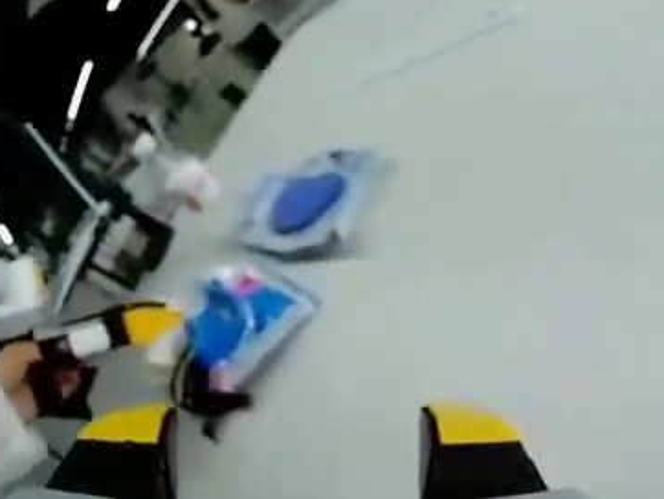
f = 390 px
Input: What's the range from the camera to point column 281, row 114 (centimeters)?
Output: 65.9 centimeters
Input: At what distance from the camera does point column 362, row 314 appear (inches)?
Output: 10.8 inches
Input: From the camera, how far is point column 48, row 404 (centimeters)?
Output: 27.2 centimeters
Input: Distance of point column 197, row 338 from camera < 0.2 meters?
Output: nope
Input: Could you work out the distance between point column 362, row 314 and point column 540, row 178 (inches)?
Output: 6.1 inches
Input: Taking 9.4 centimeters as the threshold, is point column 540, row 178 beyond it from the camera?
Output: yep
